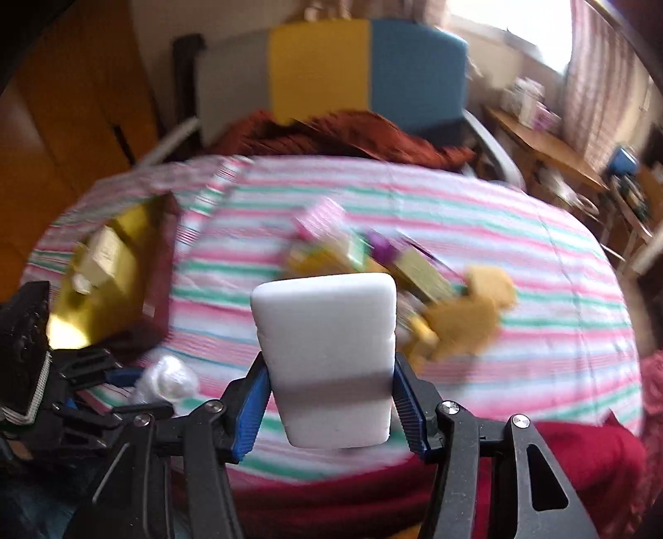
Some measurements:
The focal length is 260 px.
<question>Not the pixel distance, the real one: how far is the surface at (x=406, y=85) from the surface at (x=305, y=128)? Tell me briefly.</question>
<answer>~49.8cm</answer>
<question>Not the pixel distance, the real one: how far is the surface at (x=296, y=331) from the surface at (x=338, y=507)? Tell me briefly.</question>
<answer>~17.1cm</answer>
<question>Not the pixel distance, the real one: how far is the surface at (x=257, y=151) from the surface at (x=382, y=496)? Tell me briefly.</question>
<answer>~68.1cm</answer>
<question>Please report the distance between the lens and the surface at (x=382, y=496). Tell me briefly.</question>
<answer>Roughly 15.2cm.</answer>
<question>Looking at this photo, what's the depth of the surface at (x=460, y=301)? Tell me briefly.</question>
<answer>That's 23.4cm.</answer>
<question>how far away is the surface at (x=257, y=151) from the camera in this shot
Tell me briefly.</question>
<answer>I'd estimate 54.7cm.</answer>
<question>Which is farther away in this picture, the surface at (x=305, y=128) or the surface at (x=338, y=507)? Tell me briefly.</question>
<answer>I think the surface at (x=305, y=128).</answer>
